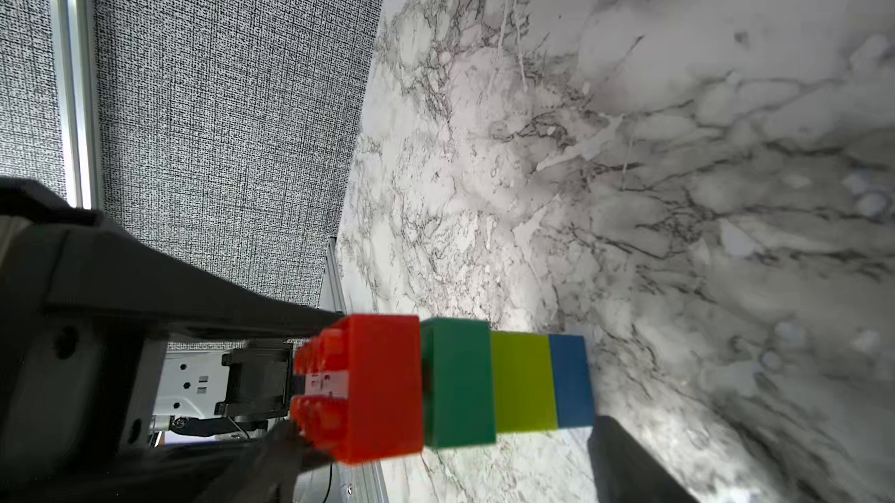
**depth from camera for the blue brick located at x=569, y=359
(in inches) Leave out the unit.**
5.3

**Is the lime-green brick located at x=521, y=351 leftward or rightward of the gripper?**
right

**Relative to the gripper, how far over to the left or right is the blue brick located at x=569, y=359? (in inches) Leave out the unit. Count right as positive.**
1.9

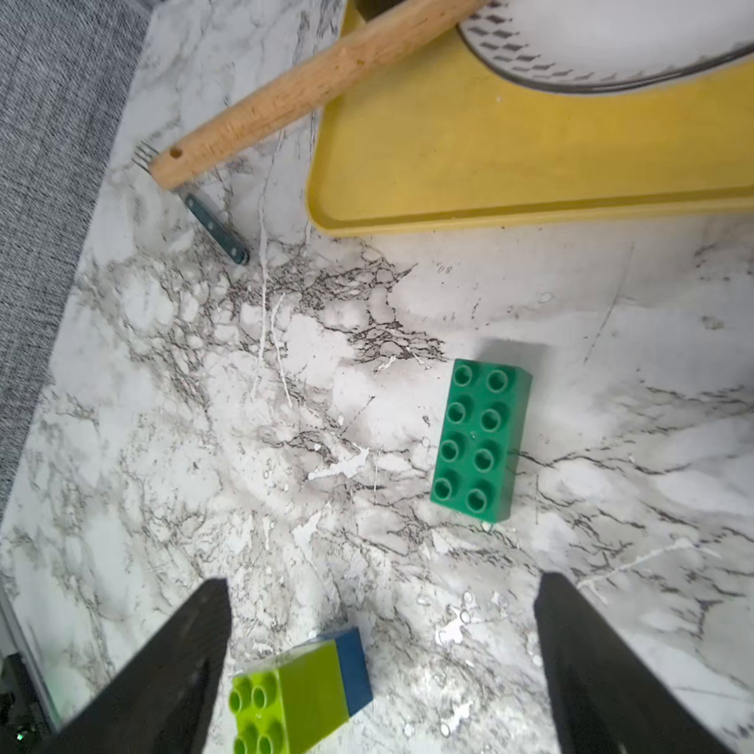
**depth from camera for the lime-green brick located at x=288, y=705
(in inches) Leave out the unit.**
7.0

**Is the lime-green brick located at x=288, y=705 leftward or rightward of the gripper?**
left

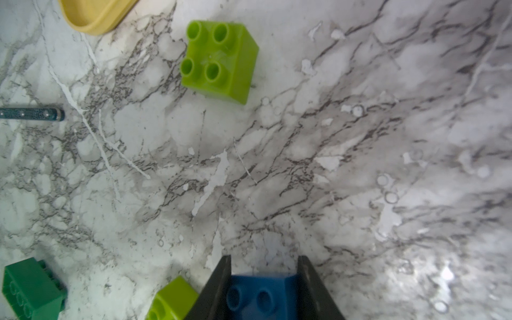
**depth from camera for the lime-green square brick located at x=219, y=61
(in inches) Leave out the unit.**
3.4

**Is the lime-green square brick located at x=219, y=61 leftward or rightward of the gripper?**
left

